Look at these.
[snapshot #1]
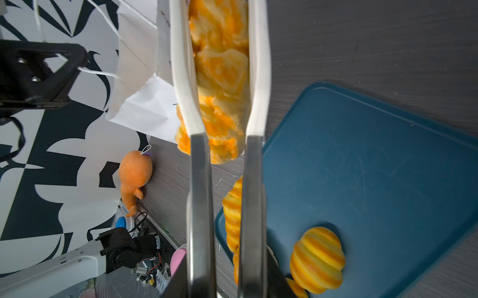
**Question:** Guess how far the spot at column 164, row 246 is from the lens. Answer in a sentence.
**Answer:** The spot at column 164, row 246 has a depth from the camera of 48.8 centimetres.

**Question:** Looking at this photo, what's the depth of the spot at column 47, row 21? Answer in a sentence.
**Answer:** The camera sees the spot at column 47, row 21 at a depth of 45.6 centimetres.

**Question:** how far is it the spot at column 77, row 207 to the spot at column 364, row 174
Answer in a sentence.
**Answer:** Between the spot at column 77, row 207 and the spot at column 364, row 174, the distance is 84.5 centimetres.

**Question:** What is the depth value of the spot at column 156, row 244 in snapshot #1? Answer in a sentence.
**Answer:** The spot at column 156, row 244 in snapshot #1 sits 48.7 centimetres from the camera.

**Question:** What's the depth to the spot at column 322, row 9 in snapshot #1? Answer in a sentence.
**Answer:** Along the camera's viewing axis, the spot at column 322, row 9 in snapshot #1 is 35.4 centimetres out.

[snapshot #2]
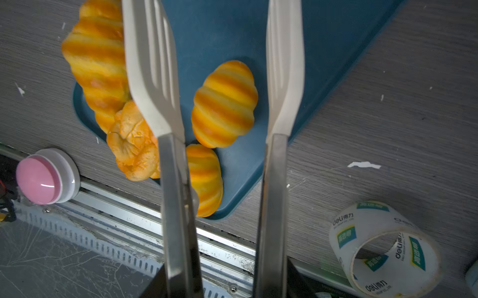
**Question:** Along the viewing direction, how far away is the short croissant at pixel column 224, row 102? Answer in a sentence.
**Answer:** Measured from the camera, the short croissant at pixel column 224, row 102 is 15.7 centimetres away.

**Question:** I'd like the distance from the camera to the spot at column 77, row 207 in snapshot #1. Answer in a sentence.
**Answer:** Judging by eye, the spot at column 77, row 207 in snapshot #1 is 60.4 centimetres from the camera.

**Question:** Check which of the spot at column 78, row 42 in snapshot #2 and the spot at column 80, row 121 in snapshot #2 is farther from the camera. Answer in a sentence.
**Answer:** Between the spot at column 80, row 121 in snapshot #2 and the spot at column 78, row 42 in snapshot #2, the one that lies farther from the camera is the spot at column 80, row 121 in snapshot #2.

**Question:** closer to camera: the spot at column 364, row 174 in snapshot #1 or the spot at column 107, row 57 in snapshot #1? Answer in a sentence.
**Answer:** The nearer to the camera, of the spot at column 364, row 174 in snapshot #1 and the spot at column 107, row 57 in snapshot #1, is the spot at column 364, row 174 in snapshot #1.

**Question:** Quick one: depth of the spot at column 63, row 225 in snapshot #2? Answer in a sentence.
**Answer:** The range from the camera to the spot at column 63, row 225 in snapshot #2 is 30.5 centimetres.

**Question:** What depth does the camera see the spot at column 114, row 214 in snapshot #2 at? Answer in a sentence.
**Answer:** Judging by eye, the spot at column 114, row 214 in snapshot #2 is 28.2 centimetres from the camera.

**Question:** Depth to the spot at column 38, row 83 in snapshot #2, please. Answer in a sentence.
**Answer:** Along the camera's viewing axis, the spot at column 38, row 83 in snapshot #2 is 25.0 centimetres out.

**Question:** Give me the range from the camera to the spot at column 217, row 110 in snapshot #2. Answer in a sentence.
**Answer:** Seen from the camera, the spot at column 217, row 110 in snapshot #2 lies at a depth of 15.6 centimetres.

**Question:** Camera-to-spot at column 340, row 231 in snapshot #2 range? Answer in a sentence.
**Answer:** The range from the camera to the spot at column 340, row 231 in snapshot #2 is 20.0 centimetres.

